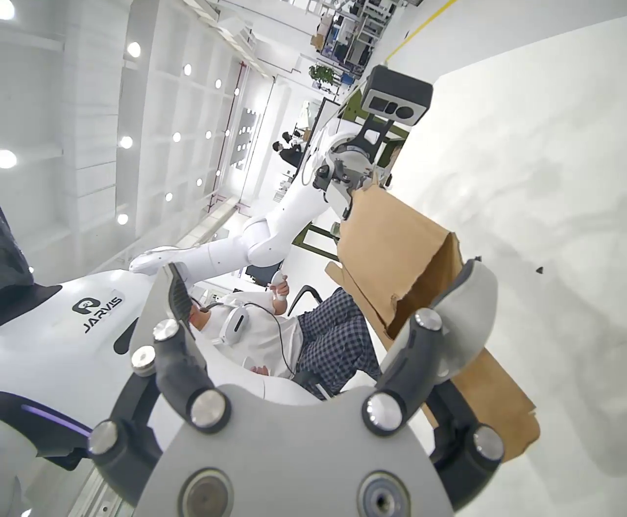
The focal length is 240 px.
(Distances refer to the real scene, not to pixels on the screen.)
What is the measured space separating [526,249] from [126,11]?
5687 millimetres

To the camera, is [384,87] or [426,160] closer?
[384,87]

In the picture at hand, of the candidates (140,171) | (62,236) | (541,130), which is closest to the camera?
(541,130)

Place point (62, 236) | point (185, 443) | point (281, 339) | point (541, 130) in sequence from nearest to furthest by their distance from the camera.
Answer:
point (185, 443) → point (541, 130) → point (281, 339) → point (62, 236)

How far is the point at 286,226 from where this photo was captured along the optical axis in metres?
0.510

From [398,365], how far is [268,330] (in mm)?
1009

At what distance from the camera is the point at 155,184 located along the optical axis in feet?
16.866

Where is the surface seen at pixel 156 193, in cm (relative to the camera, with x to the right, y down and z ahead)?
(-339.1, -124.0, 519.4)

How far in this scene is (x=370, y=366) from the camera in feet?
2.516

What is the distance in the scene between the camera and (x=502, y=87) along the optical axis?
34.0 cm

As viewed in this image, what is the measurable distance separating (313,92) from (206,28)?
2.665 metres

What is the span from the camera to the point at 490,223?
0.309 m

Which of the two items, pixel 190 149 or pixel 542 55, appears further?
pixel 190 149

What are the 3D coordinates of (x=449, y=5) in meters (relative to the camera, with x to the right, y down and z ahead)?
(1.224, -2.071, 1.763)

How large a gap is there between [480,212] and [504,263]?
3.66 inches

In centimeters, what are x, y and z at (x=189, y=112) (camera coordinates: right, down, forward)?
(-272.8, -315.4, 528.4)

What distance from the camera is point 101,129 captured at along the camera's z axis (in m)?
3.650

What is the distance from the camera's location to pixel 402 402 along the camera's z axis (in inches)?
2.38

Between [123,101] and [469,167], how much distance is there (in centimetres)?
559.6

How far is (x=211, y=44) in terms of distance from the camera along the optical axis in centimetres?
506.6

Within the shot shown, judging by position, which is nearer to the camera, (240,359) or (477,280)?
(477,280)

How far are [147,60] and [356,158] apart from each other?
18.226ft

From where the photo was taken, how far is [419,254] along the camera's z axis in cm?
14.8
